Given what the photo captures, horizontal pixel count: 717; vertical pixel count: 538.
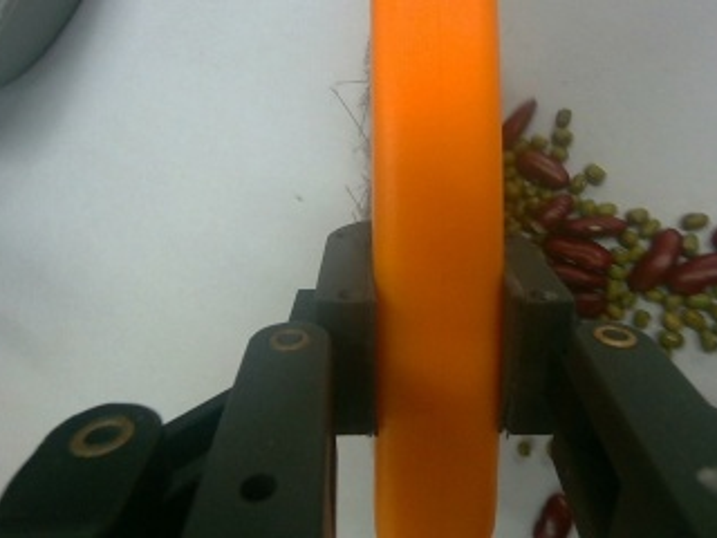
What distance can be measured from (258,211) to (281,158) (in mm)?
20

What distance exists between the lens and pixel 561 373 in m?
0.07

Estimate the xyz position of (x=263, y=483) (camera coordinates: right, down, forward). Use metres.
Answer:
(-0.009, 0.021, 0.048)

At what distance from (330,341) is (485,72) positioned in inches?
1.93

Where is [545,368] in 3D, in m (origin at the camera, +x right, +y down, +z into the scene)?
(0.030, 0.016, 0.076)

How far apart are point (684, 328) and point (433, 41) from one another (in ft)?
0.30

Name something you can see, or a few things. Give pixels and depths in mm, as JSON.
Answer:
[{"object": "desk", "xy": [135, 225], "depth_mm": 197}, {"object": "orange brush", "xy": [435, 169], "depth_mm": 76}]

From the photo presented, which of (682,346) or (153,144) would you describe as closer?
(682,346)

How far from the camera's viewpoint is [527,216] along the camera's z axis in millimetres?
127

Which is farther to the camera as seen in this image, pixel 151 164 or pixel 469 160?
pixel 151 164

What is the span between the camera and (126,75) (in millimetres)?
199

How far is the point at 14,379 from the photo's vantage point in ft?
0.77

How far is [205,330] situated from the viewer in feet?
0.59

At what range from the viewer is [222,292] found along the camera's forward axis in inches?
6.99

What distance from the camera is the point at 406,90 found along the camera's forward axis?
0.07 meters

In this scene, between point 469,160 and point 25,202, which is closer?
point 469,160

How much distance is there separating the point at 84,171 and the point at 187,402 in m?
0.11

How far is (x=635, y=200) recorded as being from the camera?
11.8 cm
